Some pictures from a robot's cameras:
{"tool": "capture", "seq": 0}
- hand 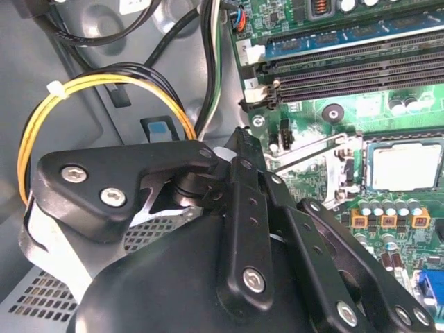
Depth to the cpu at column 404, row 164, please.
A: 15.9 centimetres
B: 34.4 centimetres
A
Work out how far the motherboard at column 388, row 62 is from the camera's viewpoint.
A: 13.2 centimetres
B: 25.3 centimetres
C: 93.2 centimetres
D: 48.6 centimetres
A
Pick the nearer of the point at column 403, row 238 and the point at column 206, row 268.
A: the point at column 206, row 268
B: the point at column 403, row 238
A
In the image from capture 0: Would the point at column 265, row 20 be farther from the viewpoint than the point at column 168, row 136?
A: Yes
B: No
B
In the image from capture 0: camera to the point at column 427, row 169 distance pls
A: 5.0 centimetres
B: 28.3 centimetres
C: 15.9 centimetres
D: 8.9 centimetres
C
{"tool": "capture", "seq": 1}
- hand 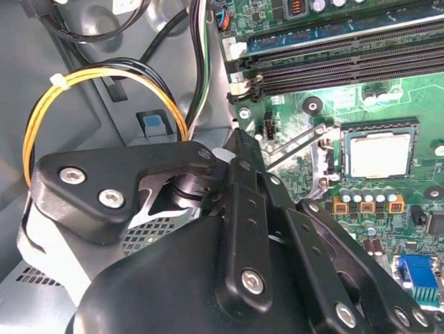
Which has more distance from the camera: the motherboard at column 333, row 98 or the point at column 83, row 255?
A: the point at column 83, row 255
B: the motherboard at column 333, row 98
B
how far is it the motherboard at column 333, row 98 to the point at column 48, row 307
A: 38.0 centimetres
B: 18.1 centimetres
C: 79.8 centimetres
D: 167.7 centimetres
B
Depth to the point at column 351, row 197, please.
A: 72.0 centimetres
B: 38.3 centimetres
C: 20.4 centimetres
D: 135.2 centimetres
C
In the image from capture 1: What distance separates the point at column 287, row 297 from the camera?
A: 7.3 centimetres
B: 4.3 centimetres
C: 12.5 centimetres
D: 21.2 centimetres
A
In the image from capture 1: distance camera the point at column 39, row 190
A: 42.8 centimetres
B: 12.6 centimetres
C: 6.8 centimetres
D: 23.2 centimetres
C
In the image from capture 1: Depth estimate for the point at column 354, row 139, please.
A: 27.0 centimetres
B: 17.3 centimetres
B
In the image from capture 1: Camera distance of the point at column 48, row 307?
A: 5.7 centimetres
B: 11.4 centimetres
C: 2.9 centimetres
B
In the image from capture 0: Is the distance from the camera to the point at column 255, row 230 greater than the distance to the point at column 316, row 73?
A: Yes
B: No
B
